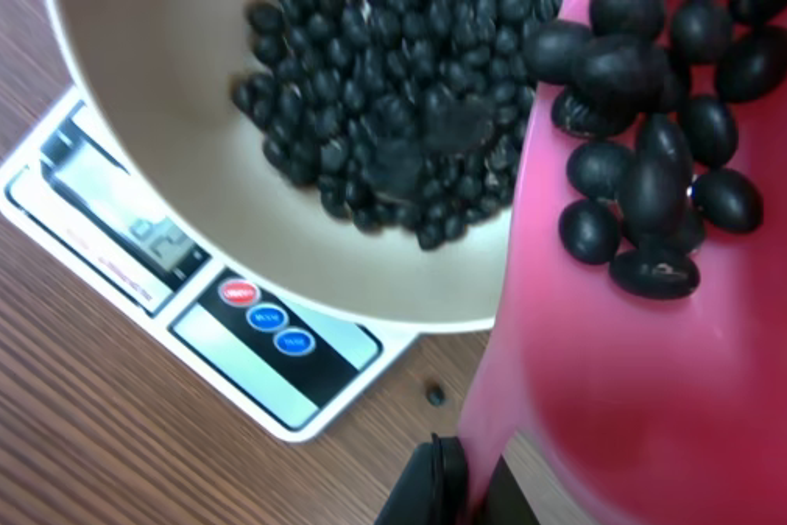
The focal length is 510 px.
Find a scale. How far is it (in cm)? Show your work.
Location: (289, 360)
Opposite edges: (15, 148), (358, 394)
Size in pixels = √((358 − 15)² + (394 − 148)²) = 422 px
Physical size ≈ 15.4 cm
Distance from the camera = focal length × physical size ÷ size in pixels = 510 × 15.4 ÷ 422 = 18.6 cm
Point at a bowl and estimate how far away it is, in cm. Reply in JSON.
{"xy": [155, 52], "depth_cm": 13.1}
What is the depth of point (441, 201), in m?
0.180
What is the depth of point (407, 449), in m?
0.240
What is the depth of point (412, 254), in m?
0.174
